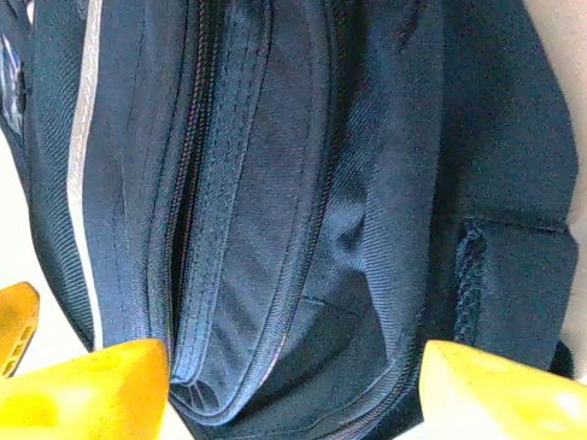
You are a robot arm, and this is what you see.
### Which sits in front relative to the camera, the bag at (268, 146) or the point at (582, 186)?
bag at (268, 146)

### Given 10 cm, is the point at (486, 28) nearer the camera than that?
no

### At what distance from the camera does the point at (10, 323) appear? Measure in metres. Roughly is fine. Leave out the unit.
0.29

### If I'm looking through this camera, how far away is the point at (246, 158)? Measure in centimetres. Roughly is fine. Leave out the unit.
14

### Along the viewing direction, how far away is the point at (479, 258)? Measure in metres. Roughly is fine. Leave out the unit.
0.15

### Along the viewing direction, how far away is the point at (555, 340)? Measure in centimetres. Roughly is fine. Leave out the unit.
15

